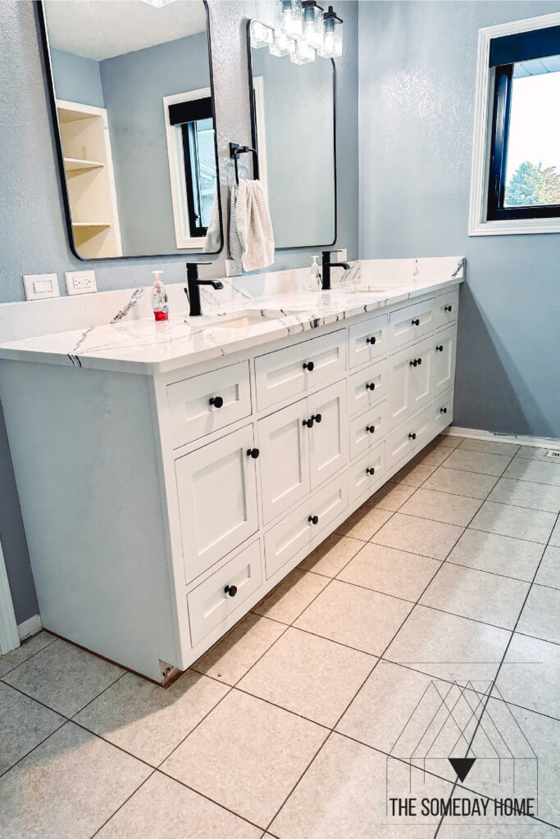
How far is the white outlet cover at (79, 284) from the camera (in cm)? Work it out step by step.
Endpoints: (65, 284), (96, 280)
True size ≈ 9.8 cm
Apparent size = sqrt((96 - 65)^2 + (284 - 280)^2) = 31 px
Focal length ≈ 600 px
Distance = focal length * true size / apparent size = 600 * 9.8 / 31 = 189.7 cm
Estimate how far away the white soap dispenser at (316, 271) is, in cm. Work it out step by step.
Endpoints: (315, 255), (316, 291)
True size ≈ 17.9 cm
Apparent size = sqrt((316 - 315)^2 + (291 - 255)^2) = 36 px
Distance = focal length * true size / apparent size = 600 * 17.9 / 36 = 298.3 cm
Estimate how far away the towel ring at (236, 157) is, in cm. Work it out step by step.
Endpoints: (230, 142), (238, 183)
True size ≈ 17.4 cm
Apparent size = sqrt((238 - 230)^2 + (183 - 142)^2) = 42 px
Distance = focal length * true size / apparent size = 600 * 17.4 / 42 = 248.6 cm
